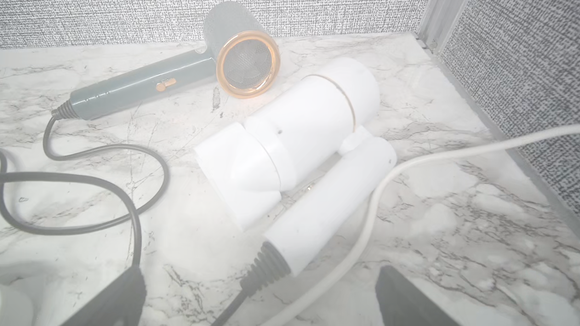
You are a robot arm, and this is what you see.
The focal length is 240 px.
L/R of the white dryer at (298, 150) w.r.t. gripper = Right
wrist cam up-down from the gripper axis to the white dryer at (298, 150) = 1.1 cm up
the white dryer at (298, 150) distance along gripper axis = 8.6 cm
